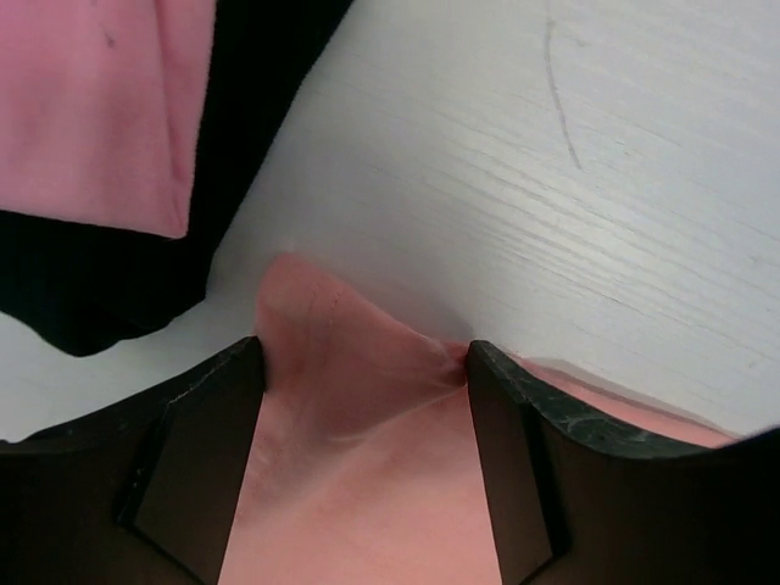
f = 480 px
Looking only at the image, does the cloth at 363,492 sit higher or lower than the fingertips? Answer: In the image, the cloth at 363,492 appears lower than the fingertips.
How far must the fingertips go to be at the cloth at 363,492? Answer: Around 58mm to the cloth at 363,492.
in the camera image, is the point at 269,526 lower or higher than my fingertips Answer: In the camera image, the point at 269,526 appears lower than the fingertips.
